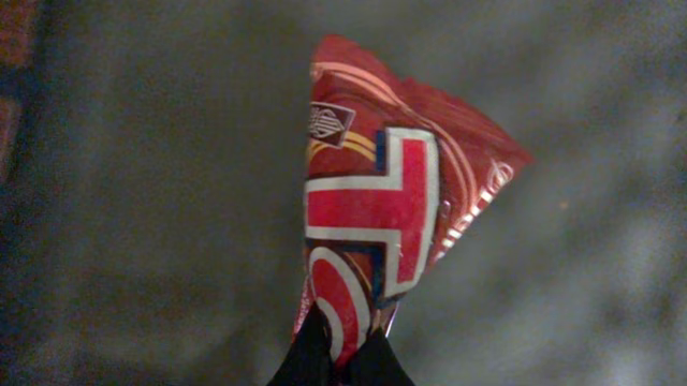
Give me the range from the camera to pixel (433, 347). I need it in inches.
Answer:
4.8 inches.
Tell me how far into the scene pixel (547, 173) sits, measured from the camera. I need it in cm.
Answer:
11.9 centimetres.
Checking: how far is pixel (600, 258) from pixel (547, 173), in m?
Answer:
0.034 metres.
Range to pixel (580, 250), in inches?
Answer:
4.7 inches.
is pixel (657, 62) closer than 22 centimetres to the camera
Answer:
Yes.
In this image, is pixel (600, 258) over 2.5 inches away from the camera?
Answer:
Yes.
